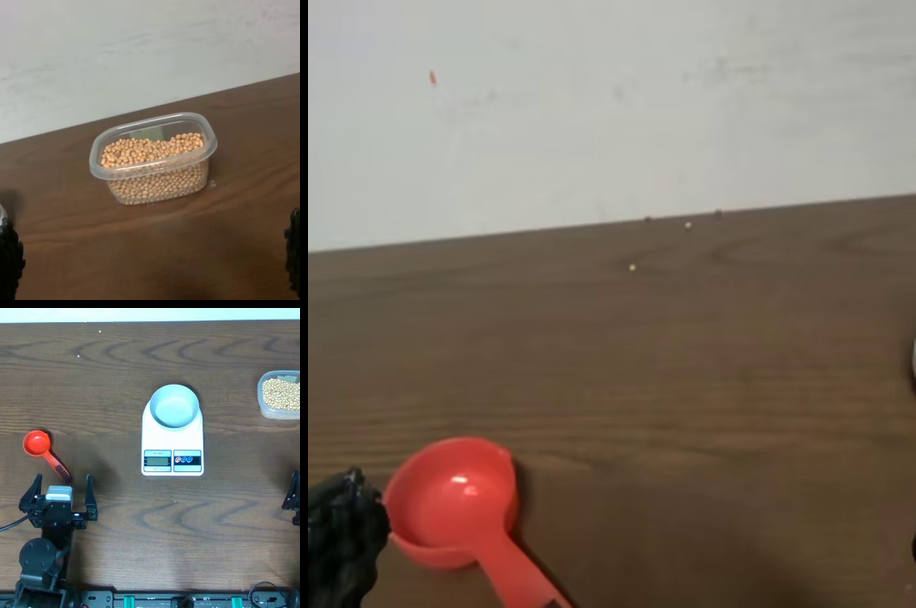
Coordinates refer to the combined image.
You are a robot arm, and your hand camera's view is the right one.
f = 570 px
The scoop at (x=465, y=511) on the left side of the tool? yes
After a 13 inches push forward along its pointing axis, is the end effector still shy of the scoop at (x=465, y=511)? no
